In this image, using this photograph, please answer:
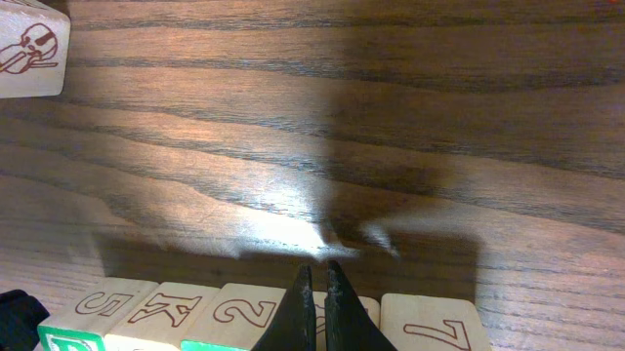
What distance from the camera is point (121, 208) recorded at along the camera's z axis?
12.8cm

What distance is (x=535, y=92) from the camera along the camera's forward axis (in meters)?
0.084

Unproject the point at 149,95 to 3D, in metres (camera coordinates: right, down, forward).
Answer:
(-0.056, -0.028, 0.111)

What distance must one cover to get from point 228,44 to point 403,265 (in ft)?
0.302

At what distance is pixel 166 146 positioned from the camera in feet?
0.378

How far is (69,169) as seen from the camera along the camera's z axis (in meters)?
0.129

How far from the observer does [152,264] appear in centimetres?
13.3

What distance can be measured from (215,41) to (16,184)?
11.7cm

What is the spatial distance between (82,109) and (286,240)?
0.092 metres

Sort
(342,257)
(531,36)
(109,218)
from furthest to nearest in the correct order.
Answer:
(109,218) > (342,257) > (531,36)

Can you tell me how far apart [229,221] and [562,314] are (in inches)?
4.49

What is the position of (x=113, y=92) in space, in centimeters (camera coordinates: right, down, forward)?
(-7.1, -3.0, 11.4)

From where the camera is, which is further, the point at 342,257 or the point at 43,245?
the point at 43,245

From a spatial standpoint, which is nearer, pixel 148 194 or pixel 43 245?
pixel 148 194

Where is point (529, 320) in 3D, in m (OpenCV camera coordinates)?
(0.071, 0.047, 0.101)

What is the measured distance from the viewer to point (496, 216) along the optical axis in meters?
0.095

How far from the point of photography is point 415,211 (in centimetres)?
10.0

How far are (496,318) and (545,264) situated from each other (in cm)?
2.4

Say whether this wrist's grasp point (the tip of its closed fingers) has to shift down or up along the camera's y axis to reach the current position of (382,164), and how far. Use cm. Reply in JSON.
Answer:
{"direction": "up", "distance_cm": 3.8}

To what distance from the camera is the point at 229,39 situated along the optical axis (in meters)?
0.099

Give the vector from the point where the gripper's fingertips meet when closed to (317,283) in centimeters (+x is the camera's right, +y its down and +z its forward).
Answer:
(0.3, 0.5, 2.1)

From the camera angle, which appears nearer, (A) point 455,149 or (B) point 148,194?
(A) point 455,149

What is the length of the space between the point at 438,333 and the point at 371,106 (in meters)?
0.070

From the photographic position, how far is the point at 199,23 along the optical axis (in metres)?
0.100

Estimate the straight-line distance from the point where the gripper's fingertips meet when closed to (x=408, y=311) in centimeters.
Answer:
3.4

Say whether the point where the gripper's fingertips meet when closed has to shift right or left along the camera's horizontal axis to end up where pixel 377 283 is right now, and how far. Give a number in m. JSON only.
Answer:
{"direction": "right", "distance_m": 0.024}

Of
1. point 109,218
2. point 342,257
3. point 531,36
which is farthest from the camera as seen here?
point 109,218
